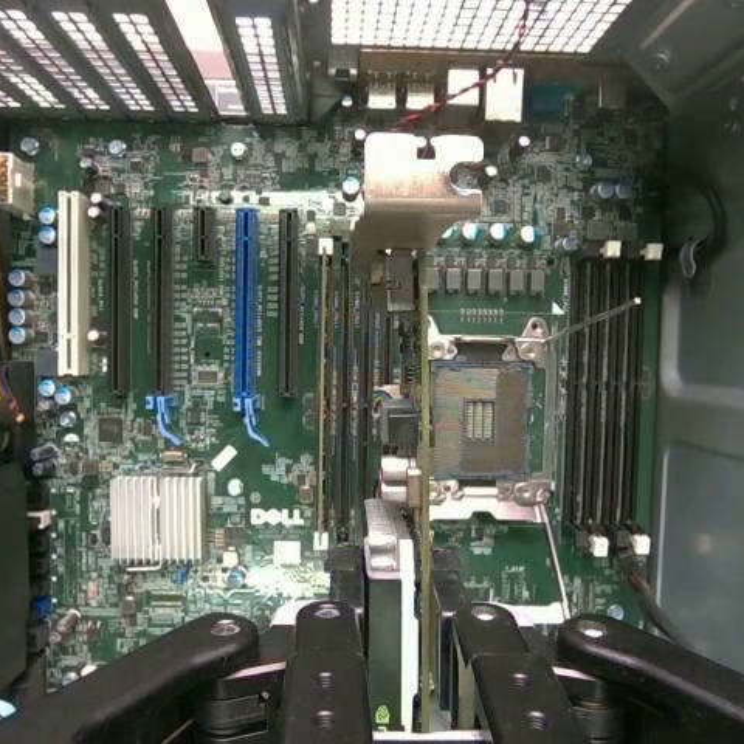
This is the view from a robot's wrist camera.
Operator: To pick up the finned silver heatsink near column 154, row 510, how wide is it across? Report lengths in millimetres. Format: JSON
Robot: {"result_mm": 46}
